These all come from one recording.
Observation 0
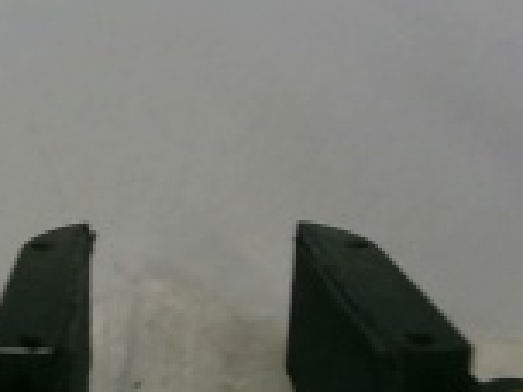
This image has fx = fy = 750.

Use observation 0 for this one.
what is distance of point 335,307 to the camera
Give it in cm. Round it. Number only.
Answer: 9
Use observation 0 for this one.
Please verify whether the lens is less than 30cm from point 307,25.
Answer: yep
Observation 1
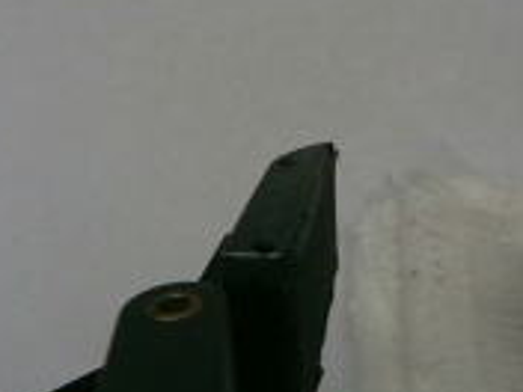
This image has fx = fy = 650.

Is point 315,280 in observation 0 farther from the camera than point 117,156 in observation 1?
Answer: nope
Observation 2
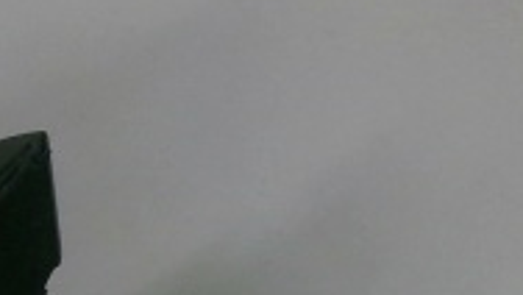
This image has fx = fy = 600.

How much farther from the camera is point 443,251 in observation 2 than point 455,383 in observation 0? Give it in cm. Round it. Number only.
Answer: 7
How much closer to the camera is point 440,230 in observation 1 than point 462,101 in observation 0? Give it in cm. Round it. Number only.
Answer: 3
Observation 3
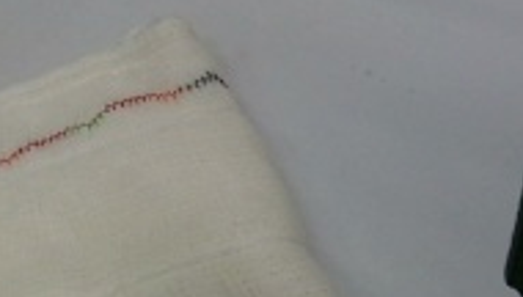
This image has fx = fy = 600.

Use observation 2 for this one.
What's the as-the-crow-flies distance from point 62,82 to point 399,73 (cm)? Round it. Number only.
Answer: 10
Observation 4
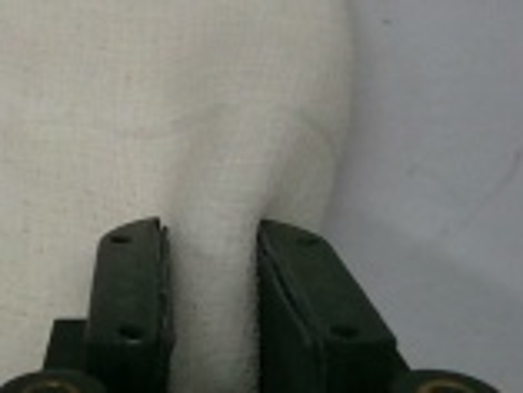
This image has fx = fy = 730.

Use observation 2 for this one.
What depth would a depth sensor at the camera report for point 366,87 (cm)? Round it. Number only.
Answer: 17
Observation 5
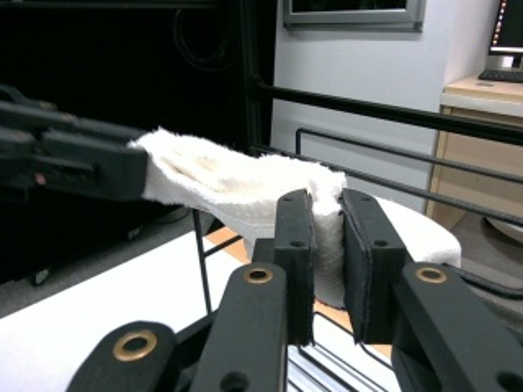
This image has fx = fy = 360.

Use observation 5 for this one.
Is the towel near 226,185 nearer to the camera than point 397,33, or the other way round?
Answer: towel near 226,185
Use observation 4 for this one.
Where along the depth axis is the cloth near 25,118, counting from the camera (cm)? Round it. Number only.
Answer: 12
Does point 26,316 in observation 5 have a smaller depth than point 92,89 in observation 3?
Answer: nope
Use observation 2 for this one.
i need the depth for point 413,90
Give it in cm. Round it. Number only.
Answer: 18
